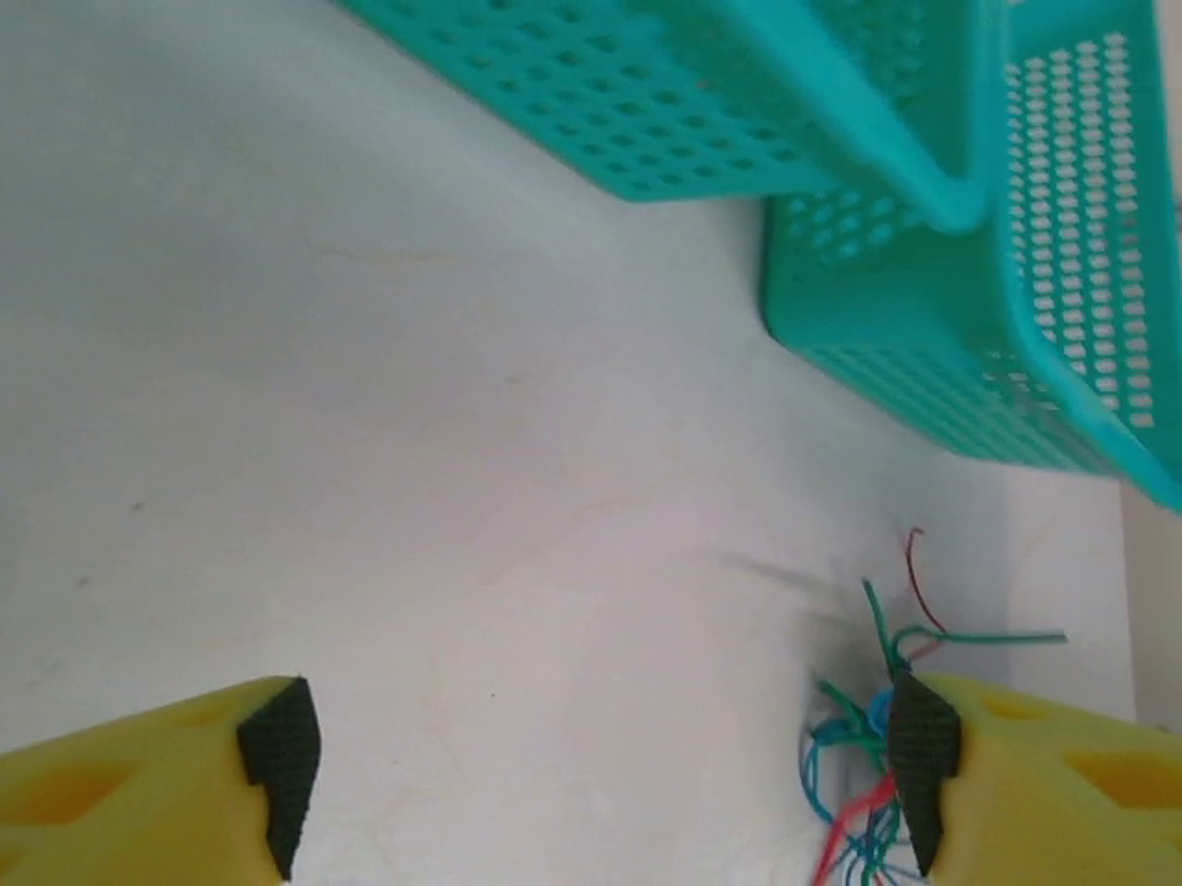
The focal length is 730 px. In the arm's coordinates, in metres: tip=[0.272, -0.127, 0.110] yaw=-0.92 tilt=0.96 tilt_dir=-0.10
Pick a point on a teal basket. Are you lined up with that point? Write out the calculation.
Teal basket: pixel (1020, 340)
Going straight down, the gripper lands at: (307, 661)
Gap right in the picture ≈ 0.150 m
Gap up in the picture ≈ 0.082 m
Picture right, in the arm's axes = (cos(yaw), sin(yaw)) = (cos(-0.92), sin(-0.92)) = (0.606, -0.796)
Picture up, in the arm's axes = (-sin(yaw), cos(yaw)) = (0.796, 0.606)
Move = gap right × picture right + gap up × picture up = 0.150 × (0.606, -0.796) + 0.082 × (0.796, 0.606) = (0.156, -0.070) m
Target = tip + move = (0.272, -0.127) + (0.156, -0.070) = (0.428, -0.197) m
Distance to move = √(0.156² + (-0.070)²) = 0.171 m
Lined up (within 0.02 m)? 0.171 ≥ 0.02, so no
